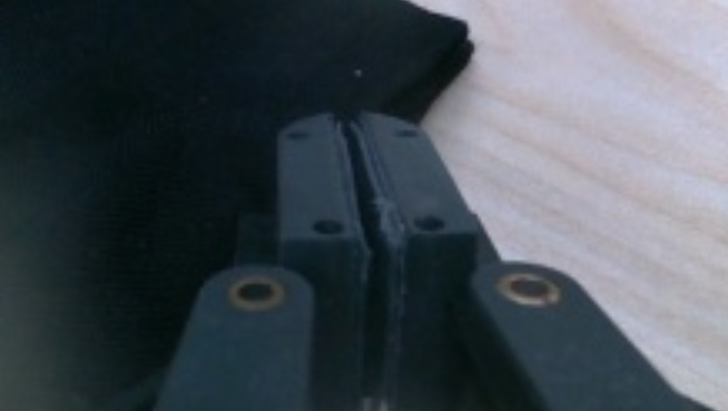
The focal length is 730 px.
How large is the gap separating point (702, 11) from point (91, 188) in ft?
0.384

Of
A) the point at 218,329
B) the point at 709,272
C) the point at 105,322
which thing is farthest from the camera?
the point at 709,272

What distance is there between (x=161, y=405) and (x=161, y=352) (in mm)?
44

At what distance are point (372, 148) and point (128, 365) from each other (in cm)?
4.3

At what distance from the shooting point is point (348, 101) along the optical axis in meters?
0.117

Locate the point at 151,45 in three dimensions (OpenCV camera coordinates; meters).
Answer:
(-0.038, -0.029, 0.126)

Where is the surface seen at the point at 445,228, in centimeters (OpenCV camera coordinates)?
(0.8, 0.2, 7.5)

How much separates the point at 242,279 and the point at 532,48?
0.295 feet

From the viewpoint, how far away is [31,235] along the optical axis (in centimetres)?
10.2

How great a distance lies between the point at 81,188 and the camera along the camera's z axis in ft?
0.351

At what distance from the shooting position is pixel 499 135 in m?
0.131

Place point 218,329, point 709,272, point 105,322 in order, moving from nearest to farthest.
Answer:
point 218,329
point 105,322
point 709,272

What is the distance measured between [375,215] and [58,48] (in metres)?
0.078

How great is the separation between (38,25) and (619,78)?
0.108 m

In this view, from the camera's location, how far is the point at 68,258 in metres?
0.100

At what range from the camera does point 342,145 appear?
9.3cm

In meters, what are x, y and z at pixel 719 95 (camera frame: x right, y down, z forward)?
(0.063, -0.020, 0.135)

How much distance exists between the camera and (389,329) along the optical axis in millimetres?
77

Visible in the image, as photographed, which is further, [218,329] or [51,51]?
[51,51]

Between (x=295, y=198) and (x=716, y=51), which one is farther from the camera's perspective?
(x=716, y=51)

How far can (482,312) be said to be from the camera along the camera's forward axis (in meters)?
0.068

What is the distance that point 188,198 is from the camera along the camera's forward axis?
10.7 cm

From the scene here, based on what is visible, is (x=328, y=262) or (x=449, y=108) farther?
(x=449, y=108)
